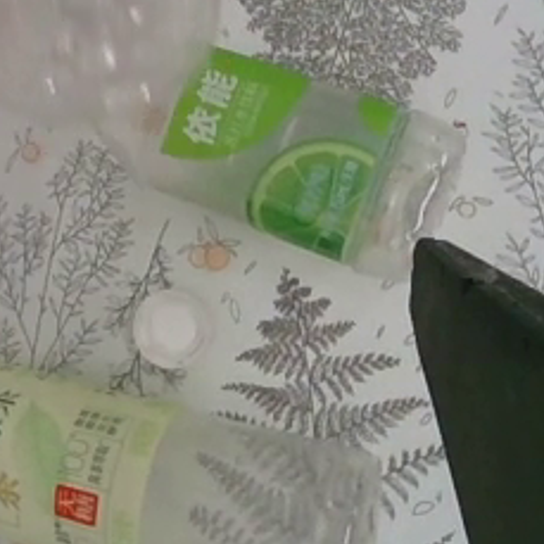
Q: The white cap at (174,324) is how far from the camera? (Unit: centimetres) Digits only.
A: 37.4
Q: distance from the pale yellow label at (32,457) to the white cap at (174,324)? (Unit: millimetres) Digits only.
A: 79
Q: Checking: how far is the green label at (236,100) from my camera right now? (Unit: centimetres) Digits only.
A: 32.1
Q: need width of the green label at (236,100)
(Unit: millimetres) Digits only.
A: 34
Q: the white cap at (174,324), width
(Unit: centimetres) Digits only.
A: 3.2
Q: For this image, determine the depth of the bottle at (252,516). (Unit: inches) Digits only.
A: 13.0
